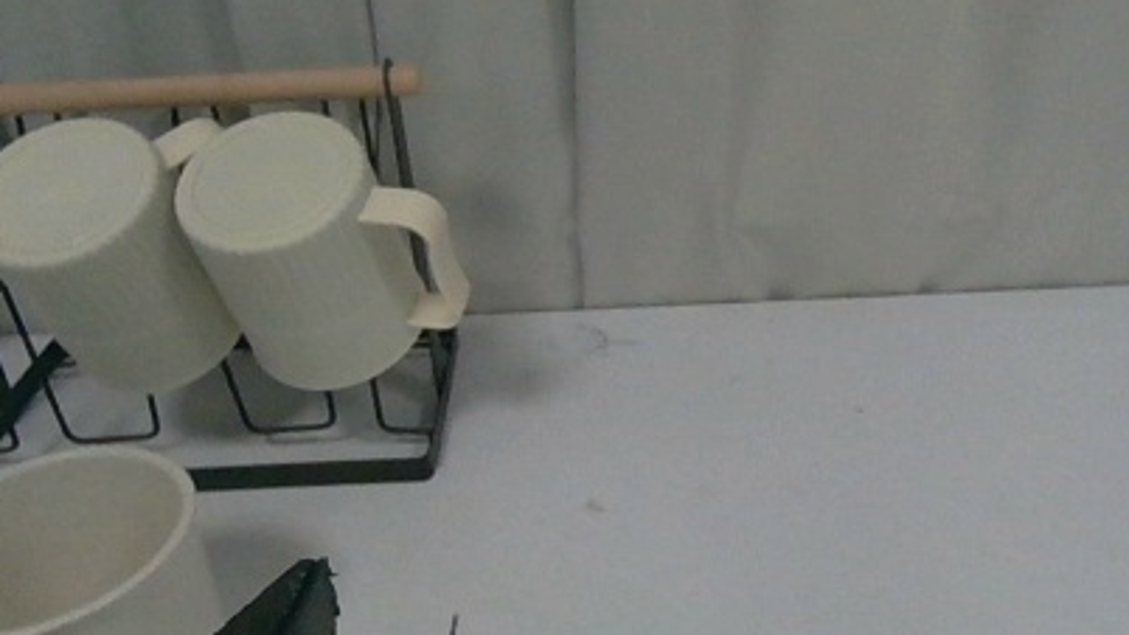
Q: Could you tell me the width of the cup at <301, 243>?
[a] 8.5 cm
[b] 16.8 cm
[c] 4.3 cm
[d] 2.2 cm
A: a
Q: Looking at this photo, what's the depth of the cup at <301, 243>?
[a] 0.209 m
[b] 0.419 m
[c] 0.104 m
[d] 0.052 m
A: b
